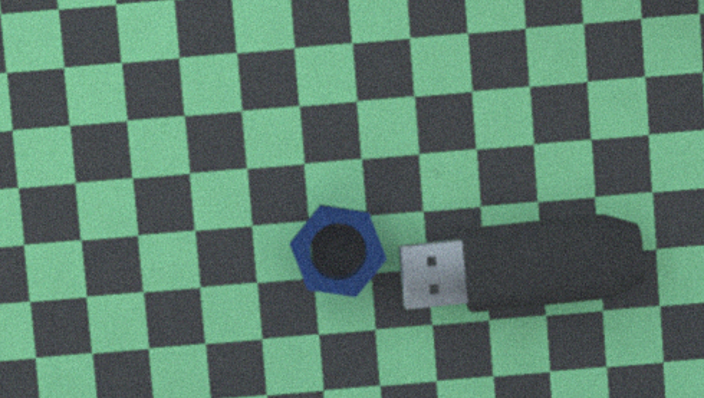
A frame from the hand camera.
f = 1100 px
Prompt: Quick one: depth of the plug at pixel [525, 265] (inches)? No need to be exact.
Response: Maybe 8 inches.

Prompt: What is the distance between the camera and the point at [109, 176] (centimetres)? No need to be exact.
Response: I'd estimate 21 centimetres.

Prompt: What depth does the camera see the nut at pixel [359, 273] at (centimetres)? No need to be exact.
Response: Somewhere near 21 centimetres.

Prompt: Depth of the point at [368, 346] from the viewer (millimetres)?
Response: The camera is 215 millimetres from the point at [368, 346].

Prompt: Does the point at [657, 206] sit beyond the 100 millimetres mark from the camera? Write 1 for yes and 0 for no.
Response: 1

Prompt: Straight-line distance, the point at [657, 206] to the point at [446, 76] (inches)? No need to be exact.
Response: About 2 inches, straight-line.

